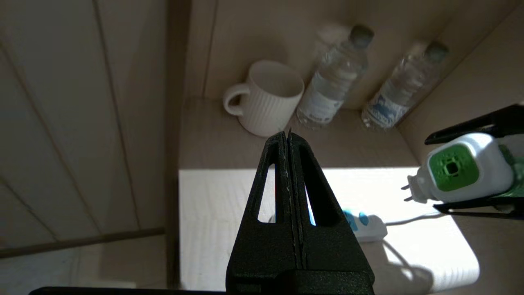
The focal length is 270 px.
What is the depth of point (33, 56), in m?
0.38
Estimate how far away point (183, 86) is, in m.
0.24
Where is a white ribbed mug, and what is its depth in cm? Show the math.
Location: (259, 116)
Endpoints: (241, 124), (292, 69)
Span in the image = sqrt((292 - 241)^2 + (124 - 69)^2) = 75 px
Real span: about 12.4 cm
Depth = focal length * real span / span in the image = 270 * 12.4 / 75 = 44.6 cm
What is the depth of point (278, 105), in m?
0.40
